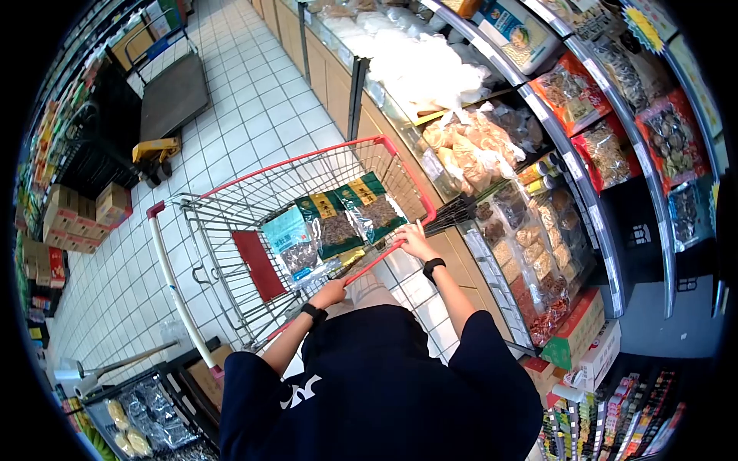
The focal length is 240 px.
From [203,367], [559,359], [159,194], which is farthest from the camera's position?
[159,194]

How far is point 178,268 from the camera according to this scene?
1297 millimetres

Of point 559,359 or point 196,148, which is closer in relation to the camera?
point 559,359

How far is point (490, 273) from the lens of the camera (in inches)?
30.92

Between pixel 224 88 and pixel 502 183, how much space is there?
238.7 cm

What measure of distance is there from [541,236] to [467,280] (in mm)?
395

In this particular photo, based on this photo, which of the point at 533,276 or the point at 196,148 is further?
the point at 196,148

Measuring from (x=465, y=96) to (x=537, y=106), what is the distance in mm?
313

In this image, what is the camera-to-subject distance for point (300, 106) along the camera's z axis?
5.427 feet

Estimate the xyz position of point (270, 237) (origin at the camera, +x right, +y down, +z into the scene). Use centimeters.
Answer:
(-43.2, 4.2, 91.9)

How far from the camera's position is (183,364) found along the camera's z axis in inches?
28.98

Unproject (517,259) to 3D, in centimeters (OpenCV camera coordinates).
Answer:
(56.3, 12.8, 80.3)

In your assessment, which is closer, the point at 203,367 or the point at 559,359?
the point at 559,359

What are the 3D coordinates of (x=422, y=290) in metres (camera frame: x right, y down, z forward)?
(0.317, 0.421, 1.510)

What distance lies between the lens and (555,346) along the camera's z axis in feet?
2.442

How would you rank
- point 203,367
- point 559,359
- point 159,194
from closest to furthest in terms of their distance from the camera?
1. point 559,359
2. point 203,367
3. point 159,194

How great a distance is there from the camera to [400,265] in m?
1.548

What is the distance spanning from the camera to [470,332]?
367mm

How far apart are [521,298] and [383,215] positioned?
2.203 feet

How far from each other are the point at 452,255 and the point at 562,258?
21.22 inches

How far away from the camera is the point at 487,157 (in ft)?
2.390

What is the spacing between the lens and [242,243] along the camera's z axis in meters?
0.724

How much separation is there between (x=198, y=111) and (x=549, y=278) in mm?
2803
